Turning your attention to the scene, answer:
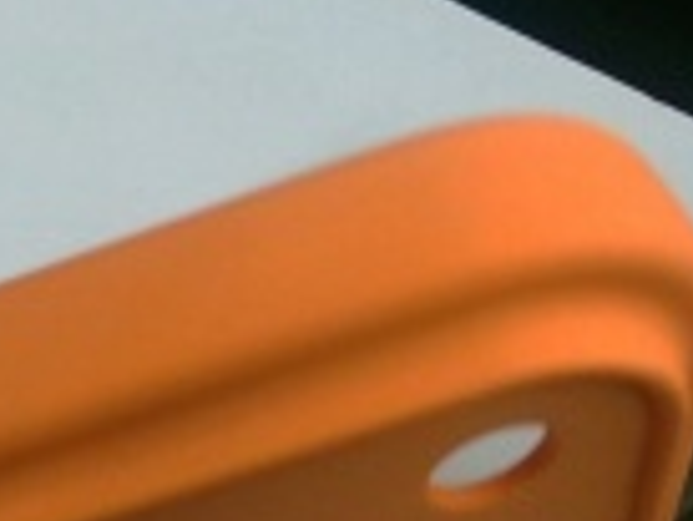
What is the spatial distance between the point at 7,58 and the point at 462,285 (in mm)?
305

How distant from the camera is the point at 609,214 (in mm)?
71

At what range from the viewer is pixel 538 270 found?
68 mm

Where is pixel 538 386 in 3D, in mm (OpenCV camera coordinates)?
(11, 8, 71)

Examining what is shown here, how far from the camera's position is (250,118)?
0.367 meters

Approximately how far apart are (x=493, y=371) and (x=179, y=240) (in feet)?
0.069

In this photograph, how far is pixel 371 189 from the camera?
0.063 meters

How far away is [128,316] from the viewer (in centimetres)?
5.8

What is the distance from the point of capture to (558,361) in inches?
2.75

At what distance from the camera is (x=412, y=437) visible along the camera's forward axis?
6.3 centimetres

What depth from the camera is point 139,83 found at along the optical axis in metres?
0.358

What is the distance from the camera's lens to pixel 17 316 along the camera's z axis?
59mm

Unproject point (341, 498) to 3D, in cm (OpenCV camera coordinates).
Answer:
(0.0, 1.4, 6.4)

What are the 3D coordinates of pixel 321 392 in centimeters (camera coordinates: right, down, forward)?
(-0.1, 0.7, 5.9)
